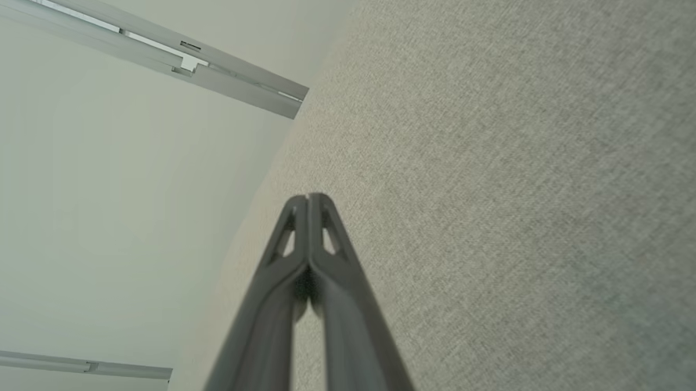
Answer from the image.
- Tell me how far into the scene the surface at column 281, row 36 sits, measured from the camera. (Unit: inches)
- Approx. 26.4 inches
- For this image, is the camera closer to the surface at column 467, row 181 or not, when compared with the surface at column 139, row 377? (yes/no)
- Yes
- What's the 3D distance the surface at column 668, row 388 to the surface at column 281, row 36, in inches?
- Approx. 26.8 inches
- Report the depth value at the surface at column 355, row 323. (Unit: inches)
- Approx. 2.7 inches
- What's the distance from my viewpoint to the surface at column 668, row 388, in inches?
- Approx. 4.7 inches
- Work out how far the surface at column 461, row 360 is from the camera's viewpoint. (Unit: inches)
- Approx. 6.8 inches
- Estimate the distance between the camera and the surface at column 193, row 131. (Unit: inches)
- Approx. 27.7 inches
